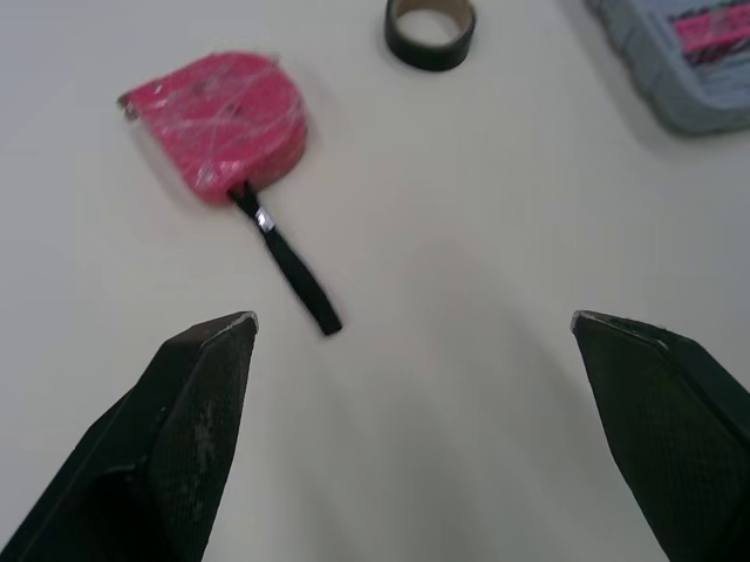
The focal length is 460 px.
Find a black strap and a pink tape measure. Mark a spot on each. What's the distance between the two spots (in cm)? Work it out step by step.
Black strap: at (288, 264), depth ≈ 17.2 cm
Pink tape measure: at (217, 124), depth ≈ 17.5 cm
Gap across the image ≈ 6.0 cm
Depth gap = 17.5 - 17.2 = 0.3 cm
Straight-line distance = sqrt(gap across the image^2 + depth gap^2) = sqrt(6.0^2 + 0.3^2) = 6.0 cm
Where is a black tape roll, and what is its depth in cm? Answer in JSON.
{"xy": [430, 27], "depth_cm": 21.9}
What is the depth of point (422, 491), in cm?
14.0
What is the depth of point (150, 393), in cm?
6.3
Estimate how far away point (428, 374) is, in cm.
15.9
